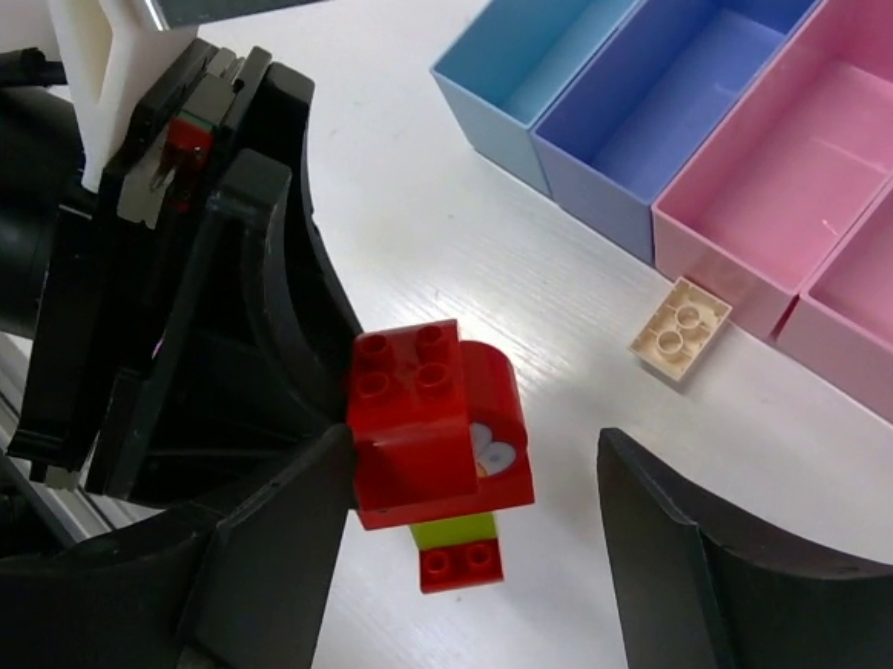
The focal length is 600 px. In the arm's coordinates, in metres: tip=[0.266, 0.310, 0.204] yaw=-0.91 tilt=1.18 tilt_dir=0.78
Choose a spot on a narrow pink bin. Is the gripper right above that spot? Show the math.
Narrow pink bin: at (790, 169)
Where the gripper would land: (476, 443)
Gap right in the picture ≈ 0.121 m
Gap up in the picture ≈ 0.176 m
Picture right, in the arm's axes = (cos(yaw), sin(yaw)) = (cos(-0.91), sin(-0.91)) = (0.614, -0.790)
Picture up, in the arm's axes = (-sin(yaw), cos(yaw)) = (0.790, 0.614)
Move = gap right · picture right + gap up · picture up = 0.121 · (0.614, -0.790) + 0.176 · (0.790, 0.614) = (0.213, 0.012) m
New position = tip + move = (0.266, 0.310) + (0.213, 0.012) = (0.479, 0.322) m
Length of the move = √(0.213² + 0.012²) = 0.213 m
Lined up (within 0.02 m)? 0.213 ≥ 0.02, so no
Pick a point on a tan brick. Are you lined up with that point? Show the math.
Tan brick: at (682, 329)
Where the gripper would land: (476, 443)
Gap right in the picture ≈ 0.055 m
Gap up in the picture ≈ 0.082 m
Picture right, in the arm's axes = (cos(yaw), sin(yaw)) = (cos(-0.91), sin(-0.91)) = (0.614, -0.790)
Picture up, in the arm's axes = (-sin(yaw), cos(yaw)) = (0.790, 0.614)
Move = gap right · picture right + gap up · picture up = 0.055 · (0.614, -0.790) + 0.082 · (0.790, 0.614) = (0.099, 0.007) m
New position = tip + move = (0.266, 0.310) + (0.099, 0.007) = (0.365, 0.317) m
Length of the move = √(0.099² + 0.007²) = 0.099 m
Lined up (within 0.02 m)? 0.099 ≥ 0.02, so no
